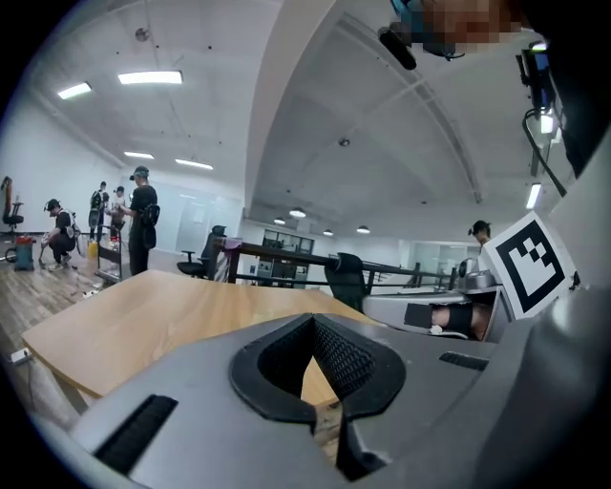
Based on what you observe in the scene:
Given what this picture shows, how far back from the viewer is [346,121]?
213.6cm

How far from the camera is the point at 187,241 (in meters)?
3.930

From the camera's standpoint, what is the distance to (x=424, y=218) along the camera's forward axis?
4442 mm

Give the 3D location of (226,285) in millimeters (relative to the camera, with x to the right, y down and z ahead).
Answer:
(-497, 256, 786)

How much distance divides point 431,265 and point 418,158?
4.311m

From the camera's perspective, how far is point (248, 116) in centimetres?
242.6

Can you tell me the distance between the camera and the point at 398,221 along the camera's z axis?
16.561ft

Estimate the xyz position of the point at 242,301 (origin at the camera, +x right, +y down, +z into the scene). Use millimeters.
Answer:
(-319, 284, 636)

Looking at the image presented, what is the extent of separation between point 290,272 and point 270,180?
4837mm

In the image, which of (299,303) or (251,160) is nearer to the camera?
(299,303)

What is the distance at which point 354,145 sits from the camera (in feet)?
8.729

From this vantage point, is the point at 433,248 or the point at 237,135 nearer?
the point at 237,135

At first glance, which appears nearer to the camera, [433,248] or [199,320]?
[199,320]

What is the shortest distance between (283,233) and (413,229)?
5.499m

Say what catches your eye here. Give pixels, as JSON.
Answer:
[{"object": "table", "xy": [143, 321]}]

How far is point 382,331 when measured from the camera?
0.231 feet

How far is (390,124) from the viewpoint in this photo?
1.911 meters

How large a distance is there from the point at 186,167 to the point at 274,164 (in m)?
3.341
